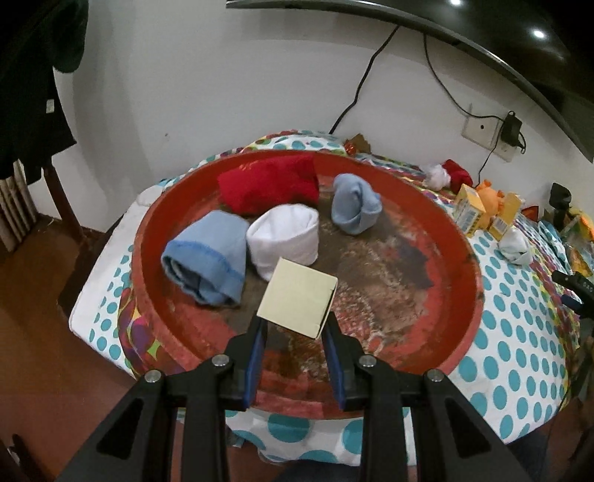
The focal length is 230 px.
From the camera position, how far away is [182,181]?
0.223m

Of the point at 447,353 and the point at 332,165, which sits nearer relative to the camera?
the point at 447,353

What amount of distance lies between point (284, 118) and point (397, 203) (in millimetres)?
322

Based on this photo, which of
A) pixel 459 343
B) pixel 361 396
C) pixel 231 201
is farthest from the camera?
pixel 231 201

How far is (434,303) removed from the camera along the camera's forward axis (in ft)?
0.591

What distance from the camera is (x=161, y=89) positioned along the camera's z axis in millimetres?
406

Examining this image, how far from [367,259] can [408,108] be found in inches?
15.08

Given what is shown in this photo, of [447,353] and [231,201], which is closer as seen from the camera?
[447,353]

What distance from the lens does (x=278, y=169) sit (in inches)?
8.59

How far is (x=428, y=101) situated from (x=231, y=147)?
47.8 centimetres

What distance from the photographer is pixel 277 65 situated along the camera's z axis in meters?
0.352

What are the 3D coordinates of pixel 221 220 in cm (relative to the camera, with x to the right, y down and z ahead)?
(-5.5, -2.8, 16.8)

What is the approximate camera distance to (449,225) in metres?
0.218

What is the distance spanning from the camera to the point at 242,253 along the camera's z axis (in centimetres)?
16.9

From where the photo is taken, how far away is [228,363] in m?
0.072

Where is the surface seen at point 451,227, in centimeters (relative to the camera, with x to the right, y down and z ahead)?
(18.2, -3.4, 21.5)

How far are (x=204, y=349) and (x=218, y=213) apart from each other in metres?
0.103

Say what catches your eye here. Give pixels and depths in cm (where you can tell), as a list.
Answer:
- round red tray (463,255): 18.7 cm
- orange toy (489,200)
- white rolled cloth (286,237): 16.5 cm
- small pale yellow box (297,298): 10.0 cm
- red cloth (268,187): 22.2 cm
